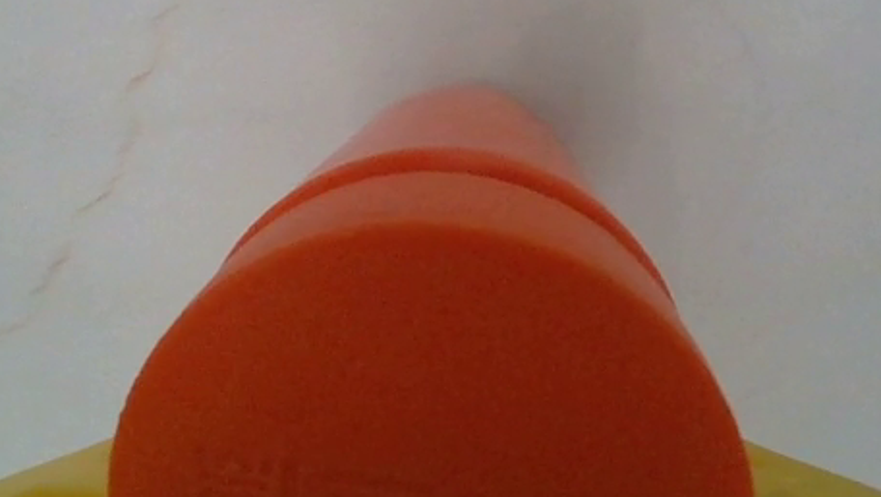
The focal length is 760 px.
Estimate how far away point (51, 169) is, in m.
0.207
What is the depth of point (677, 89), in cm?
17.3
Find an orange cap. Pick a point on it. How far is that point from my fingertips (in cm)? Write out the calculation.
Where the fingertips would meet: pixel (435, 457), depth ≈ 9.4 cm
Orange cap: pixel (435, 422), depth ≈ 5.6 cm
Ahead = object depth - fingertip depth = 5.6 - 9.4 = -3.8 cm
Right of the fingertips ≈ -0.1 cm
Down from the fingertips ≈ -1.6 cm
Distance = sqrt(ahead^2 + right^2 + down^2) = sqrt((-3.8)^2 + (-0.1)^2 + (-1.6)^2) = 4.1 cm
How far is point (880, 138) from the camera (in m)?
0.167
